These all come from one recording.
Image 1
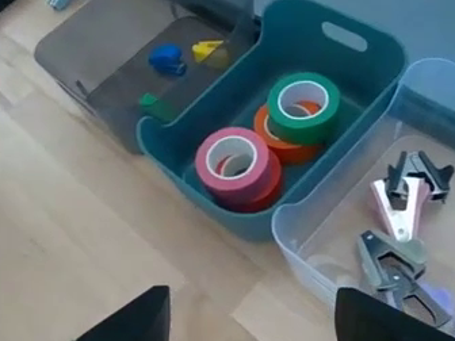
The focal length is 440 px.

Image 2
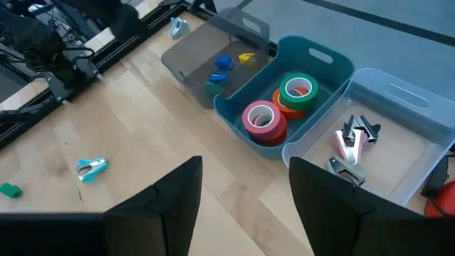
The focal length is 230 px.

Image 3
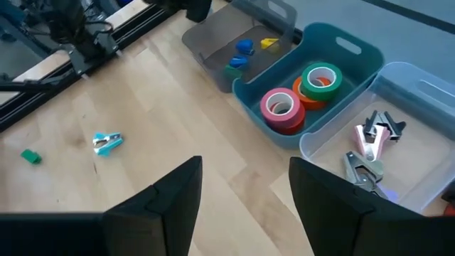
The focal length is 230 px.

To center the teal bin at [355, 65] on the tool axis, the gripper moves 20.3 centimetres right and 1.8 centimetres up.
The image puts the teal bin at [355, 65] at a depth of 37.9 centimetres.
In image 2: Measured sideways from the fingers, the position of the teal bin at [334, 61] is 16.5 centimetres right.
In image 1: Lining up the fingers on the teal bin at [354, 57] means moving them 11.1 centimetres right and 6.4 centimetres up.
